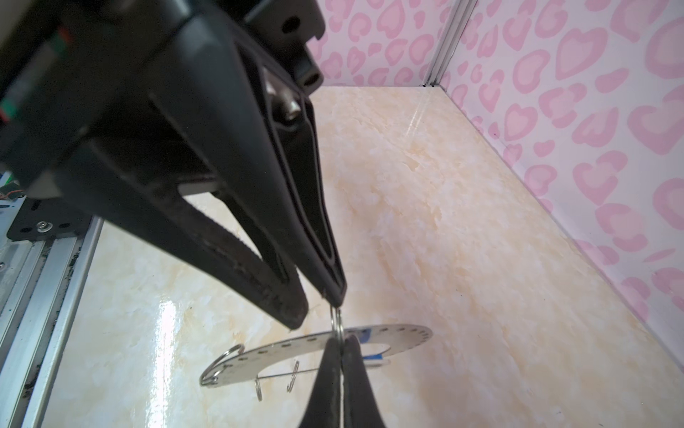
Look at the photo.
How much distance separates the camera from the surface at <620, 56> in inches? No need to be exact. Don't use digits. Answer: fourteen inches
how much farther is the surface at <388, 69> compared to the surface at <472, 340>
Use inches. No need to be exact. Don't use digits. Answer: fifteen inches
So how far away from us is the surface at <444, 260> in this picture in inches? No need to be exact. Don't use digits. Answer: fourteen inches
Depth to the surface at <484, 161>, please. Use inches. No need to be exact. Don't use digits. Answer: twenty inches
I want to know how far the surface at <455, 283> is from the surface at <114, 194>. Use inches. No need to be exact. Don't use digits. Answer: fourteen inches
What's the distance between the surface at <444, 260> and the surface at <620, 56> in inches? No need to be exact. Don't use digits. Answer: sixteen inches
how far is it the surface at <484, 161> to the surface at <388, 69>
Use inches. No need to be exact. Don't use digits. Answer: fifteen inches
